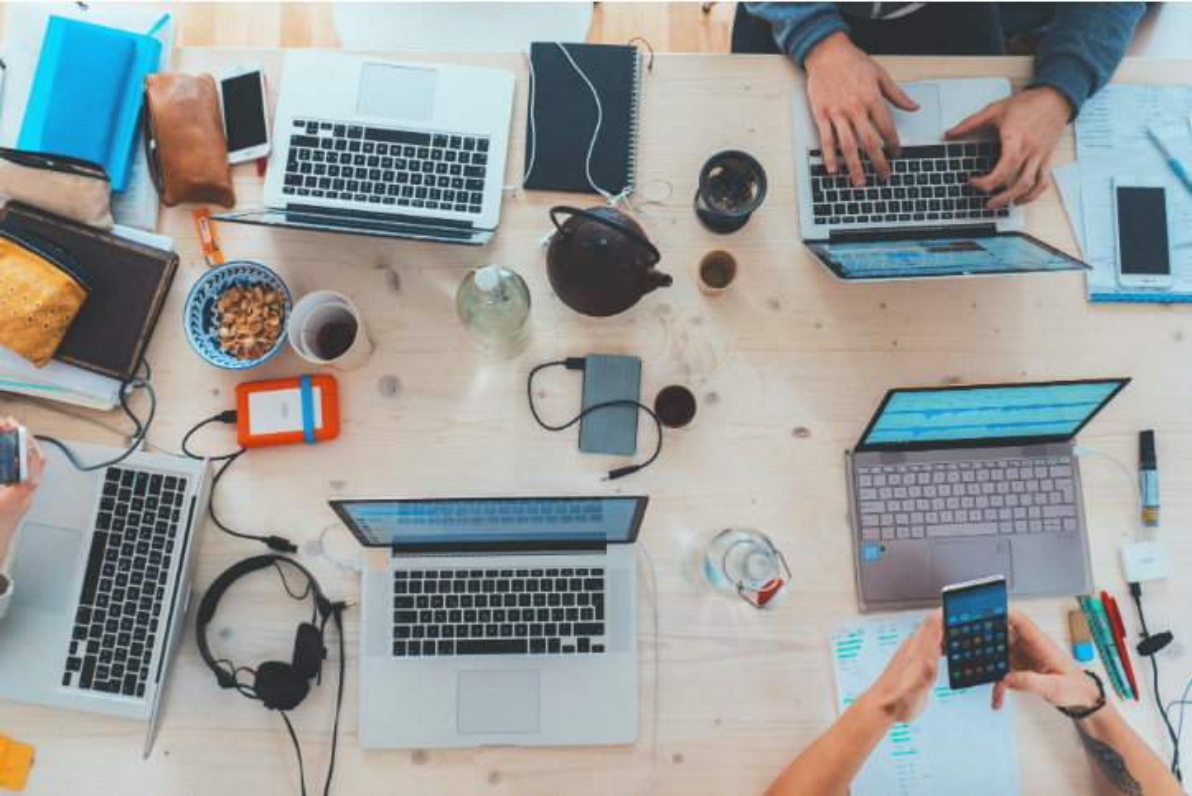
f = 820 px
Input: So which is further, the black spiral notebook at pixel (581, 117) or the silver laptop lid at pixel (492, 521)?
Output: That would be the black spiral notebook.
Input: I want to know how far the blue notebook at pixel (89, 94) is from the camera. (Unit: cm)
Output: The blue notebook at pixel (89, 94) sits about 106.1 cm away.
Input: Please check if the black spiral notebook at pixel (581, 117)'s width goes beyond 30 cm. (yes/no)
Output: No
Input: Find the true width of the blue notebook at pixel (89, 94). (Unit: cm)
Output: Roughly 14.1 cm.
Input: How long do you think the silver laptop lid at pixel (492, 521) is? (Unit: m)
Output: close to 0.353 m
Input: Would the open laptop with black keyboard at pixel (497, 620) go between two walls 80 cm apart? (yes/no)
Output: Yes
